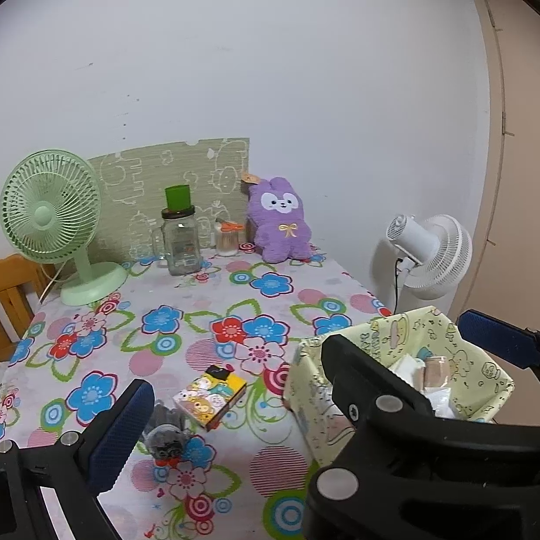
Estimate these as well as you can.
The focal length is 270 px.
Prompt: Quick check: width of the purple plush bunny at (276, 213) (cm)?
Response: The purple plush bunny at (276, 213) measures 11.7 centimetres across.

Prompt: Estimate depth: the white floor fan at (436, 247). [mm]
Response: The white floor fan at (436, 247) has a depth from the camera of 678 millimetres.

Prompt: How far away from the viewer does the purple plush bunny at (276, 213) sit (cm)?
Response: In this image, the depth of the purple plush bunny at (276, 213) is roughly 58.5 centimetres.

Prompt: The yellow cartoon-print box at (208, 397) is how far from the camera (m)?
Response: The yellow cartoon-print box at (208, 397) has a depth from the camera of 0.277 metres.

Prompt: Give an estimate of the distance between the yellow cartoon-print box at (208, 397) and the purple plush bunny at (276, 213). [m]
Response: Going straight from the yellow cartoon-print box at (208, 397) to the purple plush bunny at (276, 213) covers 0.445 metres.

